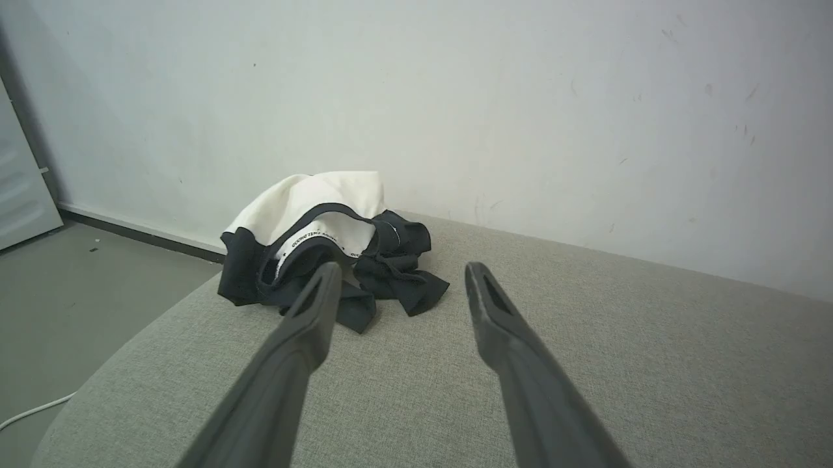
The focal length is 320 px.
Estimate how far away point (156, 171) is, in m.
0.918
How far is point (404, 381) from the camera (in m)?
0.263
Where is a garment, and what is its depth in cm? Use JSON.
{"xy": [316, 221], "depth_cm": 34.0}
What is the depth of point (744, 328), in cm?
33.9
